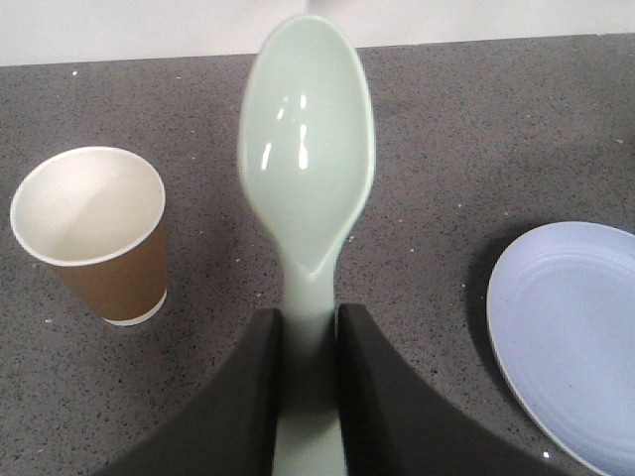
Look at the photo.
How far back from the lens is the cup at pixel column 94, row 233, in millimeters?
350
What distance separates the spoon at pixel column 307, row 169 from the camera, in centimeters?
12
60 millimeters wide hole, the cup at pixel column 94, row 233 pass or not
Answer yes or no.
No
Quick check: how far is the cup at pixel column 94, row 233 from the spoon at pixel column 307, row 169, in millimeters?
276
